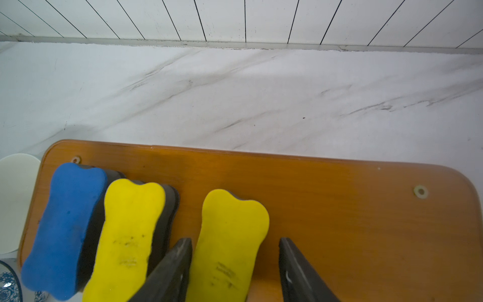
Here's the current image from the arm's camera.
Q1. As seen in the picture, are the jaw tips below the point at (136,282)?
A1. No.

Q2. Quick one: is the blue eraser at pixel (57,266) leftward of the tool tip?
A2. yes

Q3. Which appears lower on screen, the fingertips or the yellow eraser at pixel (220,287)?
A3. The yellow eraser at pixel (220,287) is lower in the picture.

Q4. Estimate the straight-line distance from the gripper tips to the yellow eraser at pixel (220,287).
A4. Around 2.1 cm to the yellow eraser at pixel (220,287).

